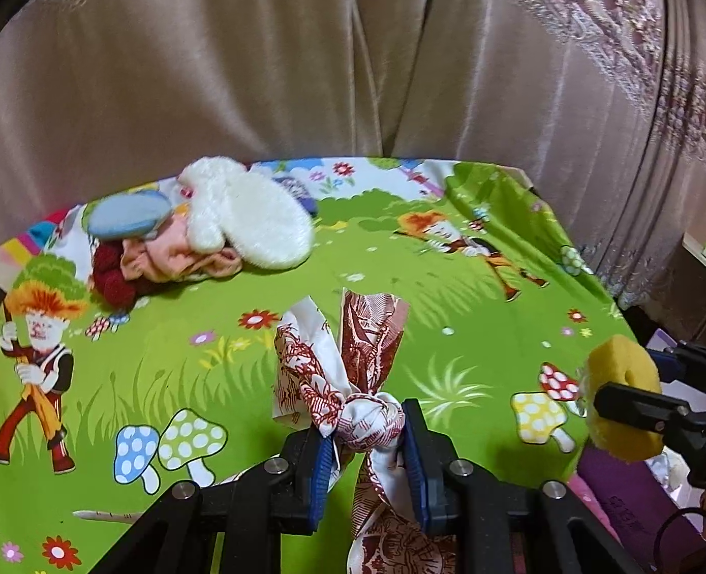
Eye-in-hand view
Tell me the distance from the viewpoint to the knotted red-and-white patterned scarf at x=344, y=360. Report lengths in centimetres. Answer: 12.1 cm
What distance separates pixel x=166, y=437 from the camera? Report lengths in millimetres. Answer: 187 mm
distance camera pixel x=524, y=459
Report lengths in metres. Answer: 0.191 m
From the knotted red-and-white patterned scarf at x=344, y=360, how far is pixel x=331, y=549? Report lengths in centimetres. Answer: 12.9 cm
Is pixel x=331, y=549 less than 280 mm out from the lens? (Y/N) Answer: Y
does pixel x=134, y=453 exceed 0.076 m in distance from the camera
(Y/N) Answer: Y
